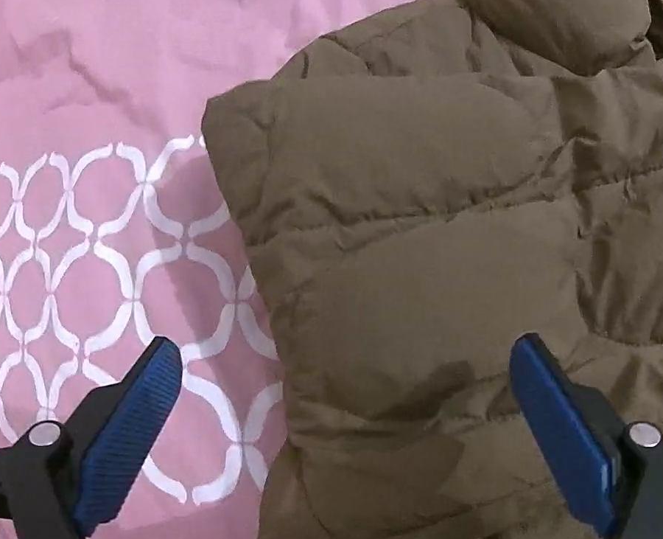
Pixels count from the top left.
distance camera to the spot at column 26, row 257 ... 274 millimetres
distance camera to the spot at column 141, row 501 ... 218 millimetres
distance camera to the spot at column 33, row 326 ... 260 millimetres
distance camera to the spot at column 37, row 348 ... 256 millimetres
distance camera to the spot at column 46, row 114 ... 302 millimetres
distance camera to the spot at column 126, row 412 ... 82 millimetres
